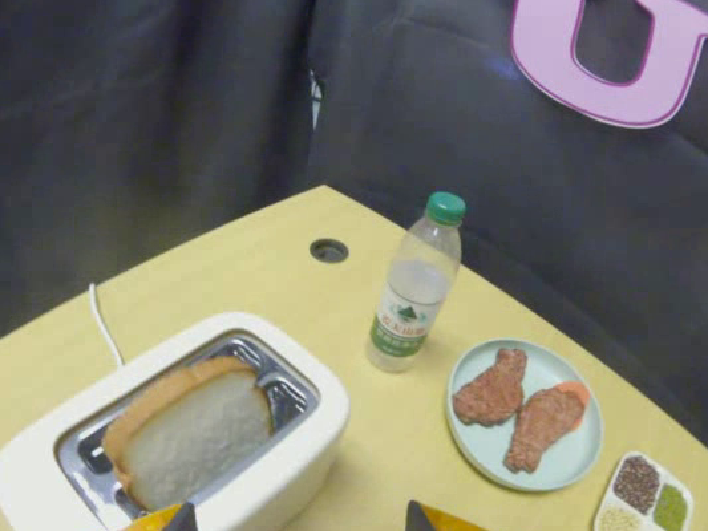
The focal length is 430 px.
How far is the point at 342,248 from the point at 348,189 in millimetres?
241

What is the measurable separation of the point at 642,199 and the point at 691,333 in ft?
0.751

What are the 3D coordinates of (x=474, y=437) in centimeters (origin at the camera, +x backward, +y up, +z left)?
(-40.2, -19.6, -12.8)

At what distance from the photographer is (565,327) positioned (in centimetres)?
65.1

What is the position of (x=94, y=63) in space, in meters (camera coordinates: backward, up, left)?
(-0.475, 0.355, 0.348)

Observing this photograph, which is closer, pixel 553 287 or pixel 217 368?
pixel 217 368

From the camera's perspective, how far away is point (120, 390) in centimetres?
21.8

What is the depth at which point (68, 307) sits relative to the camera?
460mm

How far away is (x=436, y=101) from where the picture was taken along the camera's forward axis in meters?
0.632

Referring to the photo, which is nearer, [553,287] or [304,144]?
[553,287]

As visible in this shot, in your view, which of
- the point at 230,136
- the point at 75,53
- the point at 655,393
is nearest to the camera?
the point at 75,53

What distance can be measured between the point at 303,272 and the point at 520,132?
0.387m

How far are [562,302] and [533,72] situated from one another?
40.2 cm

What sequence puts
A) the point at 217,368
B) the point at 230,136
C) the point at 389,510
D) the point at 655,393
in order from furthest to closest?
the point at 230,136 → the point at 655,393 → the point at 389,510 → the point at 217,368

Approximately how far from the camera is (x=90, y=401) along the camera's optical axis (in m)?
0.206

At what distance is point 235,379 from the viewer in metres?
0.202

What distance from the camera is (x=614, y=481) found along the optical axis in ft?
1.185

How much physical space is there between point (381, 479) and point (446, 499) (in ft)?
0.222

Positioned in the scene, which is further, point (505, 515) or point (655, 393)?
point (655, 393)

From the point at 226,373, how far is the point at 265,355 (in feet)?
0.224

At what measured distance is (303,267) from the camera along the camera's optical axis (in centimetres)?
59.2

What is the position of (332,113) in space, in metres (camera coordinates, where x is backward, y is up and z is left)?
(-0.756, 0.323, 0.033)

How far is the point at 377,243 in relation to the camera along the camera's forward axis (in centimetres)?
67.2
